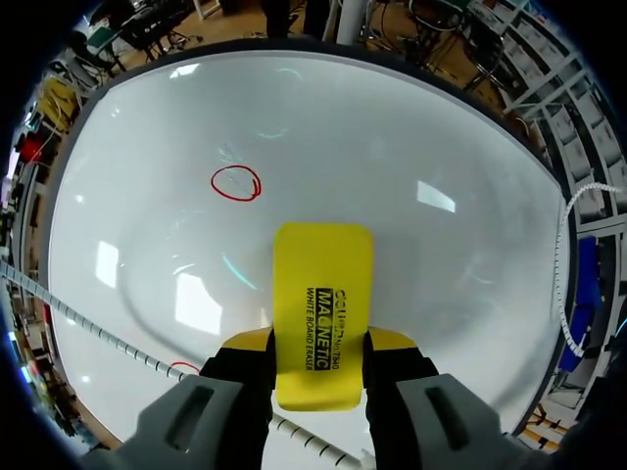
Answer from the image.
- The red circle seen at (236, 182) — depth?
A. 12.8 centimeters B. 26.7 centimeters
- A
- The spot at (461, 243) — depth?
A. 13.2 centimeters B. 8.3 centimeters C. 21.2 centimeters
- A
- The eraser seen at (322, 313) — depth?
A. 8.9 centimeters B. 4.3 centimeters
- A
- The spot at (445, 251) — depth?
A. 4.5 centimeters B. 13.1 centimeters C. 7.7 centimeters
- B
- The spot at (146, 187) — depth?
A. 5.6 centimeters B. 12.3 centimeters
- B
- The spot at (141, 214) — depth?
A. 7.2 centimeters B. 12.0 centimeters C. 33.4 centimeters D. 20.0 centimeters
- B
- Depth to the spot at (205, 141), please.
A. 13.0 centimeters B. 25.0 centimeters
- A
